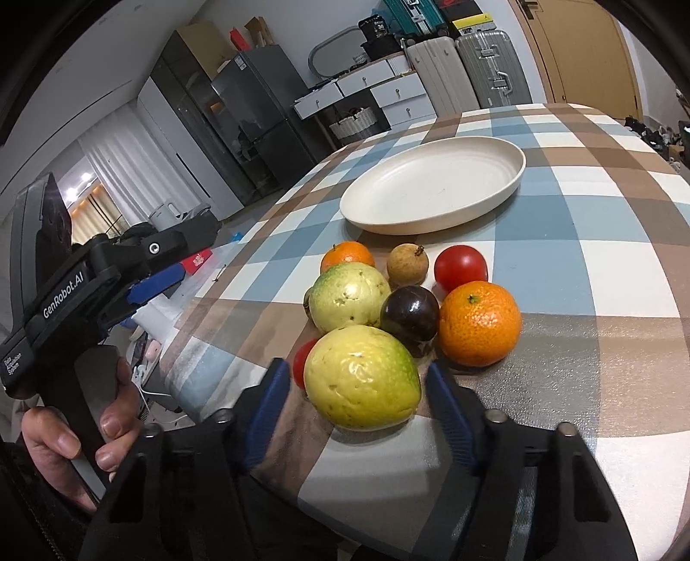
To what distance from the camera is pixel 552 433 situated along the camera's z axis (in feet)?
0.202

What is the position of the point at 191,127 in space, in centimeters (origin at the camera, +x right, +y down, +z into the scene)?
(-184.4, -189.6, 203.1)

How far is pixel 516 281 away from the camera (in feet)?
0.461

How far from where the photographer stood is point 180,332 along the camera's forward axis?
0.328 meters

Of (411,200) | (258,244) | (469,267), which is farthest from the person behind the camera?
(258,244)

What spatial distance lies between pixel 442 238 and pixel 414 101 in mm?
1724

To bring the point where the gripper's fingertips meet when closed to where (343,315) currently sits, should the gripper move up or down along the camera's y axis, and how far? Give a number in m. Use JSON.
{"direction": "up", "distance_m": 0.028}

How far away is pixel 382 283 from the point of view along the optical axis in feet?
0.471

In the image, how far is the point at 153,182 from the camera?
7.794 feet

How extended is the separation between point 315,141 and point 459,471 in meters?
2.386

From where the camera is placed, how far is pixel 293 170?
83.77 inches

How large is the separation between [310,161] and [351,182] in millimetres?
1904

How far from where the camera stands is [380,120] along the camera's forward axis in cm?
167.2

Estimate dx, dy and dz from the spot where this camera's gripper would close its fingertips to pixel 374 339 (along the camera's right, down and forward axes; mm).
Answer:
(6, -20, -20)

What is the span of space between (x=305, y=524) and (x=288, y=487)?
25 millimetres

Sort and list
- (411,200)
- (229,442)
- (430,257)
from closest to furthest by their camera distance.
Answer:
(229,442) < (430,257) < (411,200)

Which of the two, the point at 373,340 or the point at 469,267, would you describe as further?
the point at 469,267

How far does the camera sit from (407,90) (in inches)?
51.23

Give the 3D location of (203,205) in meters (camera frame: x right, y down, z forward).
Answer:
(-1.205, -0.733, 1.725)

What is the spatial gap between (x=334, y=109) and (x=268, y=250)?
2.303 m

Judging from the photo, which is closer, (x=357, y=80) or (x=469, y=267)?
(x=469, y=267)

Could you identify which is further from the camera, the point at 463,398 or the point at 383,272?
the point at 383,272

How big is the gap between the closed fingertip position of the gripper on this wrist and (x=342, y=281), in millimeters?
47

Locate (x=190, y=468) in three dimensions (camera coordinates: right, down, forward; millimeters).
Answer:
(-53, 54, 59)

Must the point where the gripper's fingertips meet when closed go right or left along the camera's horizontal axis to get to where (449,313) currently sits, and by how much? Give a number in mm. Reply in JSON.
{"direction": "right", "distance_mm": 39}

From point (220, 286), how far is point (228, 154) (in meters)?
2.722

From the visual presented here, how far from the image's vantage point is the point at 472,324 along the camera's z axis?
4.06 inches
